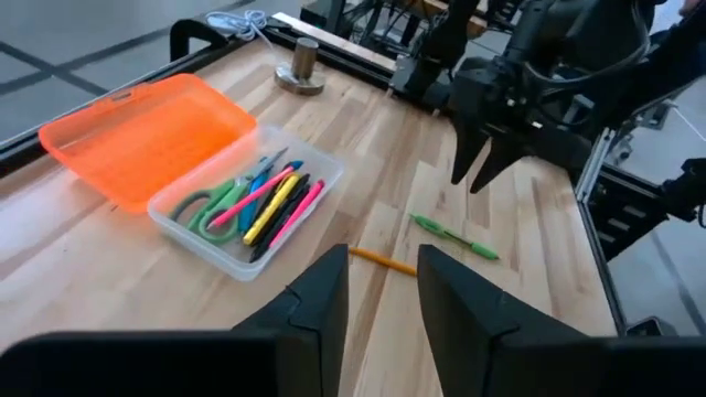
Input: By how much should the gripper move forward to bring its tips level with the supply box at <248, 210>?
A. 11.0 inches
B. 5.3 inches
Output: A.
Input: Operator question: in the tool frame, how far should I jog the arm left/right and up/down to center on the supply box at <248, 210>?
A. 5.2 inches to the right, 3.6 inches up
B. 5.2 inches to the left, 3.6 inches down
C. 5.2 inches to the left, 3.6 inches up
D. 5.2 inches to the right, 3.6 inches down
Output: B.
